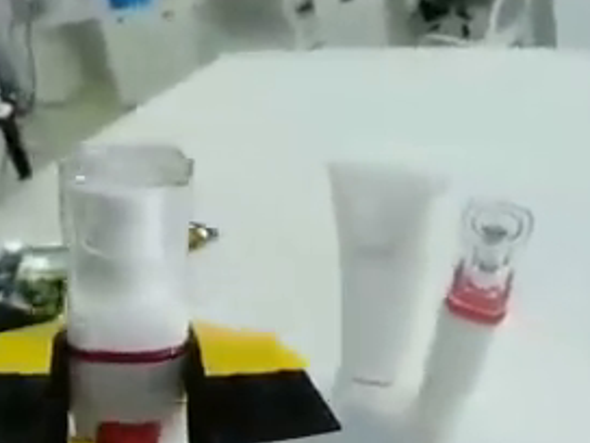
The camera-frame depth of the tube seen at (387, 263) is 25.4 cm.
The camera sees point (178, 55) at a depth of 267.5 cm.
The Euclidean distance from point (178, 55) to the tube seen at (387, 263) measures 274.9 cm.
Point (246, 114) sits 84.5 cm from the camera.
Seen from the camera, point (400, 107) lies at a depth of 79.4 cm.
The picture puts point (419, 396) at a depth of 33.2 cm.
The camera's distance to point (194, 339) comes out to 10.8 cm.
